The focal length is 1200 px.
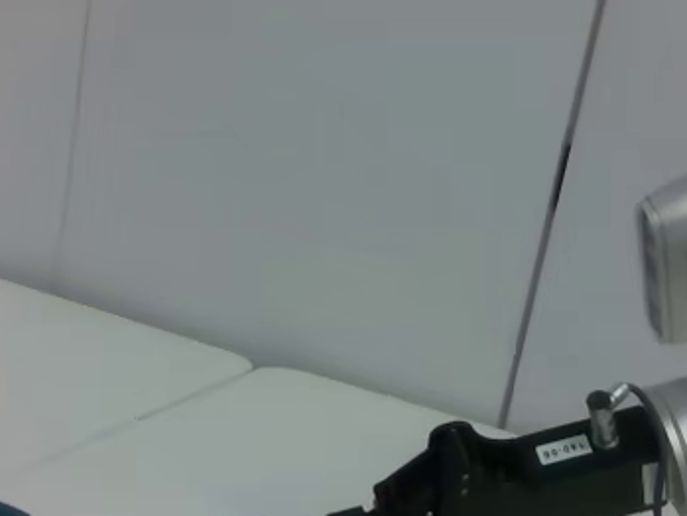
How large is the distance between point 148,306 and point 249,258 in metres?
0.099

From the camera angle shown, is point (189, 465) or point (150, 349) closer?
point (189, 465)

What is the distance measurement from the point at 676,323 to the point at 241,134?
1.396ft

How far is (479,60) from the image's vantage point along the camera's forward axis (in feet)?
2.700

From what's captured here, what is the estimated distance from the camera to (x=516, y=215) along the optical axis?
0.830m

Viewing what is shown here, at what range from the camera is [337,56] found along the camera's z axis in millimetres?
860

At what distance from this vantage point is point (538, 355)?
83.7 centimetres

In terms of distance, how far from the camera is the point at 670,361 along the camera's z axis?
0.806 metres

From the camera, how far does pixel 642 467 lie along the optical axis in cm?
51.1

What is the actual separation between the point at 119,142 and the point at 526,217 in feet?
1.062

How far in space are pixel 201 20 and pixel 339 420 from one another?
0.317 meters

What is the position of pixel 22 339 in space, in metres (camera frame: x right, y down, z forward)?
(-0.229, 0.058, 0.841)

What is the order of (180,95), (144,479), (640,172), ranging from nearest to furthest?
(144,479) → (640,172) → (180,95)

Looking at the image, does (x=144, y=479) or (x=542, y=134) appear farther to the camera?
(x=542, y=134)

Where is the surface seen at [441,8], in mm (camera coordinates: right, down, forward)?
(65, -167, 828)

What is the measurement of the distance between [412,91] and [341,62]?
5.6 cm

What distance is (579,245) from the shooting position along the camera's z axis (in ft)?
2.682

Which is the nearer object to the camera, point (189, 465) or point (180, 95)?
point (189, 465)

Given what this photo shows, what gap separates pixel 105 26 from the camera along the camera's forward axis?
0.925 meters

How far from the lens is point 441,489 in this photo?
520 millimetres

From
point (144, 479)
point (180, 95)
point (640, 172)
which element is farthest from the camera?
point (180, 95)

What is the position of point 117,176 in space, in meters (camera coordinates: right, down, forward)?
(-0.178, -0.065, 0.941)

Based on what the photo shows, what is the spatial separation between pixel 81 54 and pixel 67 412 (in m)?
0.339
